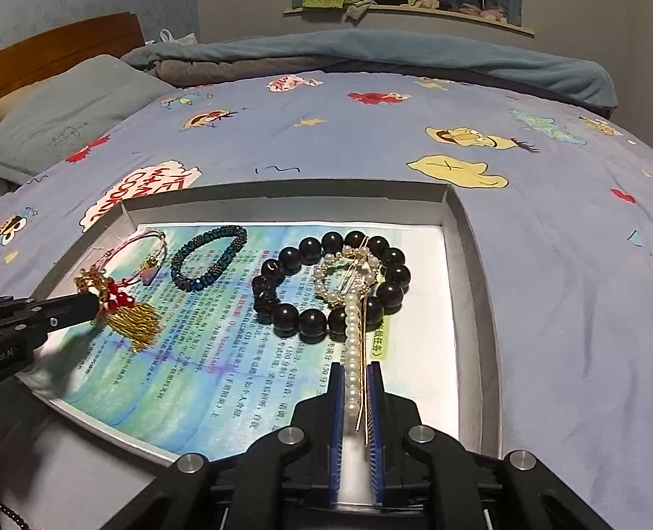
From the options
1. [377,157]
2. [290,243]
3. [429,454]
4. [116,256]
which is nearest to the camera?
[429,454]

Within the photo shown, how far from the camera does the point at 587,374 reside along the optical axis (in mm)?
117

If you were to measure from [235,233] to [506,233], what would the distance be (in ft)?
0.665

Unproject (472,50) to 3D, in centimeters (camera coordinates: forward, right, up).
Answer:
(78.4, 44.2, 70.2)

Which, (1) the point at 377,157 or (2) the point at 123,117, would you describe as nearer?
(1) the point at 377,157

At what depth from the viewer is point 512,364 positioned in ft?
0.431

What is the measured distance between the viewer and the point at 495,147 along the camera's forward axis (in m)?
0.357

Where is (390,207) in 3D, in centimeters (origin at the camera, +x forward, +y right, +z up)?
(22.1, 4.5, 4.1)

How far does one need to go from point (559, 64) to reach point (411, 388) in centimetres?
115.4

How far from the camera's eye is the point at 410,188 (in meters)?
0.212

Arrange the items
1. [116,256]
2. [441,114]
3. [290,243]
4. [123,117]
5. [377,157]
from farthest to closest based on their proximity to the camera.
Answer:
[123,117] → [441,114] → [377,157] → [116,256] → [290,243]

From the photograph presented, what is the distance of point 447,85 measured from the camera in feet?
2.422

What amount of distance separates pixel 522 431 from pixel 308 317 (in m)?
0.115

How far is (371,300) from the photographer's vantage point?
0.162m

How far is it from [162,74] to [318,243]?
123.3cm

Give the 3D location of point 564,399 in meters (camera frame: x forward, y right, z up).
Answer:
(0.110, 0.111, -0.061)

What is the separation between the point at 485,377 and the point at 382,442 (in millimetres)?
53

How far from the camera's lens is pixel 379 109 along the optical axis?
1.690 feet

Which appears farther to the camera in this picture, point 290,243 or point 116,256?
point 116,256

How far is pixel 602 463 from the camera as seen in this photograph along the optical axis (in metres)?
0.080

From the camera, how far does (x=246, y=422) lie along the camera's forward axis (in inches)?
5.02

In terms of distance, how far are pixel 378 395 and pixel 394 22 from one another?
2264 mm

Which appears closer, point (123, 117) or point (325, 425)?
point (325, 425)
